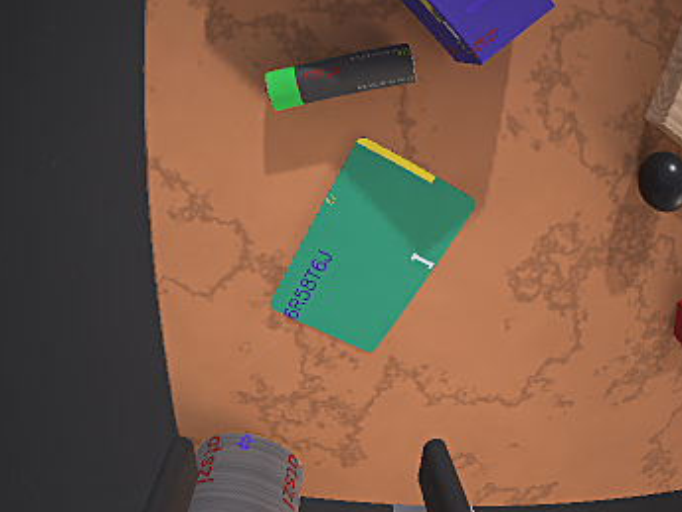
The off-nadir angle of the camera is 26 deg.
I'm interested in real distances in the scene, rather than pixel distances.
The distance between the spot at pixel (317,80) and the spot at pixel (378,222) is 6.2 centimeters.
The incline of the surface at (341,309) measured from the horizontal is 0 deg.
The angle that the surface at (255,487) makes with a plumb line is 0 deg.
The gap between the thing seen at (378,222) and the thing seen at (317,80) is 1.8 centimeters.
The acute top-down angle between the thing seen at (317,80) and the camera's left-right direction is 12 deg.
